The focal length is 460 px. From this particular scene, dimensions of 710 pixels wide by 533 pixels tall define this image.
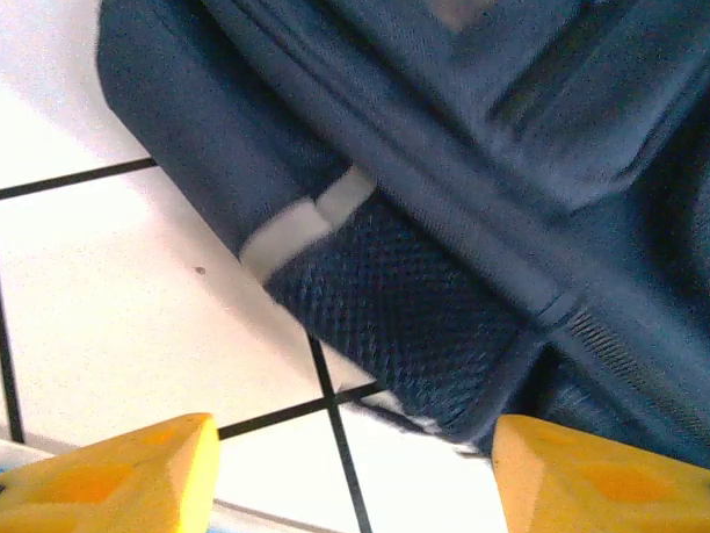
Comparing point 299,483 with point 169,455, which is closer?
point 169,455

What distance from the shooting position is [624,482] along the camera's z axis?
0.072 metres

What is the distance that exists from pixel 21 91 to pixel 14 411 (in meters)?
0.114

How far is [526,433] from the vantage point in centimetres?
8.1

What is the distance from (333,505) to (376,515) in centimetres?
1.5

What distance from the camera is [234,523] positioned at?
0.145m

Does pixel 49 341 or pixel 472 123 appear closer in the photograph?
pixel 472 123

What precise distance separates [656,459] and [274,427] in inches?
4.44

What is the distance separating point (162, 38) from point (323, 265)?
81 mm

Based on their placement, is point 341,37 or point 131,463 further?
point 341,37

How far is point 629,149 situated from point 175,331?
0.482 feet

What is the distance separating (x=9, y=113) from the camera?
0.537 feet

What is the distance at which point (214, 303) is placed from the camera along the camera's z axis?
0.521 ft

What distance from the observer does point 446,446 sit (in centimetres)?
15.8

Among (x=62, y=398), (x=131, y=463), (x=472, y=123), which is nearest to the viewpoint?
(x=131, y=463)

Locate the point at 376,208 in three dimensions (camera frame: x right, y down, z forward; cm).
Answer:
(0.6, -1.7, 13.3)

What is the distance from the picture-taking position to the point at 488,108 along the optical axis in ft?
0.381

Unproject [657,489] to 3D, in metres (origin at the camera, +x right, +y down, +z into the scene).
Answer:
(0.045, 0.033, 0.068)

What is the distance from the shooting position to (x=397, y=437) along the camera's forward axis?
0.515 ft

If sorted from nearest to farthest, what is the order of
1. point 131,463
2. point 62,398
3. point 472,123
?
point 131,463 < point 472,123 < point 62,398

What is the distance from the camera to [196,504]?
0.082 metres

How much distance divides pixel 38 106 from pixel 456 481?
20.1 cm

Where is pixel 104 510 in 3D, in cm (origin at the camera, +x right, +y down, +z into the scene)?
(-3.2, 3.1, 5.7)
